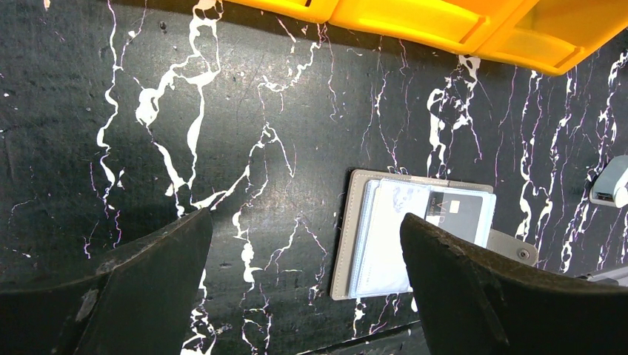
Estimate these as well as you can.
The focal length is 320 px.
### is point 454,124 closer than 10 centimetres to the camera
No.

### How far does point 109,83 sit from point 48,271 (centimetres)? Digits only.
10.7

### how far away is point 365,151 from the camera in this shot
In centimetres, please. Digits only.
24.6

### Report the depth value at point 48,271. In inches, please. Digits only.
6.7

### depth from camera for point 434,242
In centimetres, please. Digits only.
10.9

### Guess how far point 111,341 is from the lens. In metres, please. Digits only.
0.076

